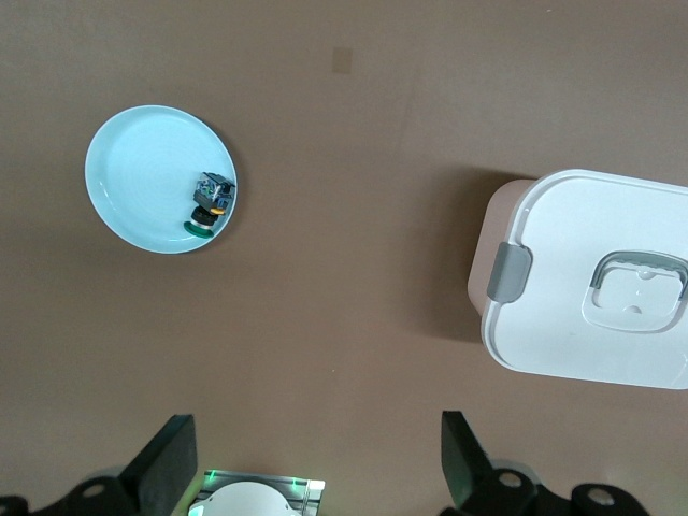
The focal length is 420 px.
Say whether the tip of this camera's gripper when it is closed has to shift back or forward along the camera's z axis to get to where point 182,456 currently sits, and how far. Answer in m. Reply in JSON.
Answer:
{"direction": "back", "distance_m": 0.028}

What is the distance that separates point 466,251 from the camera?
1.958 feet

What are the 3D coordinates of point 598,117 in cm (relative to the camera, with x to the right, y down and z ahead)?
(33.6, -19.5, 55.4)

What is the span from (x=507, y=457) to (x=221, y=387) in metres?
0.498

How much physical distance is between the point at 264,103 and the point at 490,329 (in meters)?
0.384

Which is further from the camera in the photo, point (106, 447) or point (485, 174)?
point (106, 447)

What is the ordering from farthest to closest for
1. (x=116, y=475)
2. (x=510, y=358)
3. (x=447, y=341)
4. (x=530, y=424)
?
(x=530, y=424), (x=447, y=341), (x=510, y=358), (x=116, y=475)

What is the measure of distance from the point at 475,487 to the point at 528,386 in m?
0.640

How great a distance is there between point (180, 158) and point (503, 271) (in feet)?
1.360

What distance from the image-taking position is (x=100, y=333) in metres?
0.595

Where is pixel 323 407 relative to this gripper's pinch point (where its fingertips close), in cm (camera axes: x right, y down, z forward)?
(-2.8, 16.8, 49.5)

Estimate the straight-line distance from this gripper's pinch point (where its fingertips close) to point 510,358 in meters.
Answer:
0.369

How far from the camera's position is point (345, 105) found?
527 mm

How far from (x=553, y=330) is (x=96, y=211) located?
1.919 ft

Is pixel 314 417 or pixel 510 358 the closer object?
pixel 510 358

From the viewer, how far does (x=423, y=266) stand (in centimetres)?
59.9

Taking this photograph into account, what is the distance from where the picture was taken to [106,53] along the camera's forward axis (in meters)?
0.491

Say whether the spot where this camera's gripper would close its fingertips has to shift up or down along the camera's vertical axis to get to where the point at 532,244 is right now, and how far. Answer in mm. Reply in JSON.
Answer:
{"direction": "up", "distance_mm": 81}

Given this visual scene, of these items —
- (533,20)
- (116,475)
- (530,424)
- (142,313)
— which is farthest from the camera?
(530,424)

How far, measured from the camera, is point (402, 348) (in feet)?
2.089

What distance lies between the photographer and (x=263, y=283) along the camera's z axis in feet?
1.935

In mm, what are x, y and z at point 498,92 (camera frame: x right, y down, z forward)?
(195, -220, 536)

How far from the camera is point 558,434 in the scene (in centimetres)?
70.8

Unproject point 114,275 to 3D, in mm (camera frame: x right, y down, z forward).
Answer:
(-321, 18, 571)

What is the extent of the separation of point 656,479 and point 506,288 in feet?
2.041

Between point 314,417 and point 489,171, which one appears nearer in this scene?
point 489,171

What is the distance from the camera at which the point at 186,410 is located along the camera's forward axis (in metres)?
0.643
